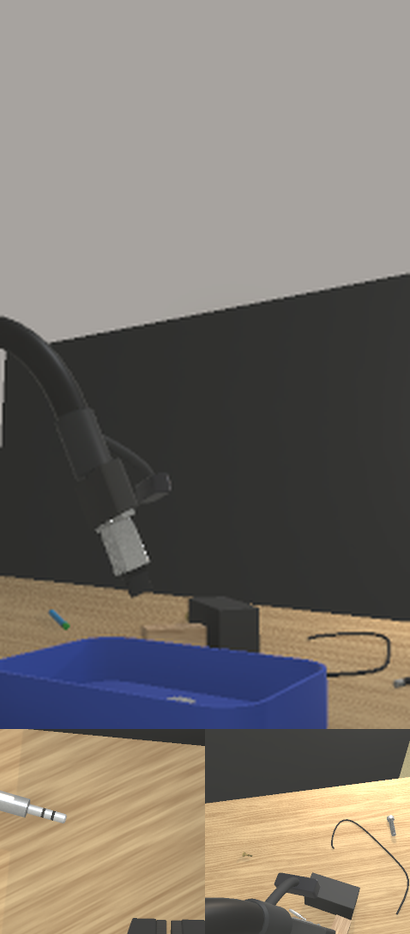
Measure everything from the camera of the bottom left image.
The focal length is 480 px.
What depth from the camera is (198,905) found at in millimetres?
180

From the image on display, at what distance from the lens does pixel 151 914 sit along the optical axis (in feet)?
0.587

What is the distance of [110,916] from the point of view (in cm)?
17.8

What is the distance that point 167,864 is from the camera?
0.181m

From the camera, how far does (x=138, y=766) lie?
0.183 metres

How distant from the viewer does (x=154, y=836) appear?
0.181 metres

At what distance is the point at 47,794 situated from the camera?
0.180 m

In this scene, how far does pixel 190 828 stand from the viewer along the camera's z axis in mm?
182

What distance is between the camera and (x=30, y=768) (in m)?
0.180
